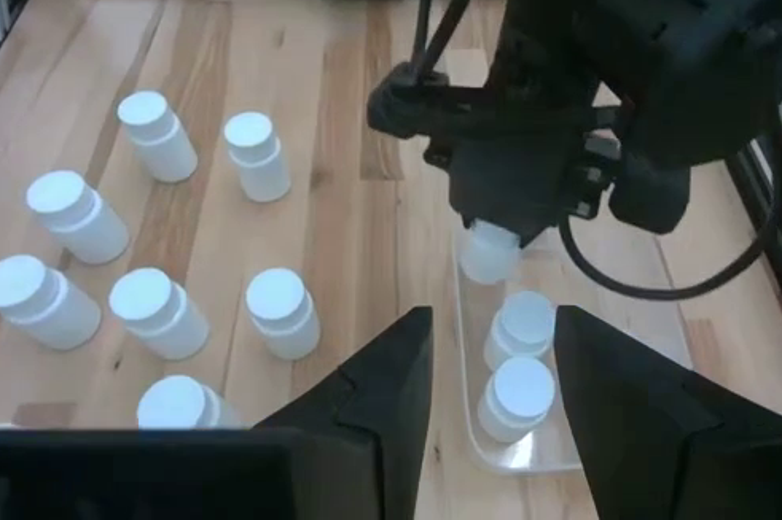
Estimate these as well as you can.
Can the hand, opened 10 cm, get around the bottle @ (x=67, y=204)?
yes
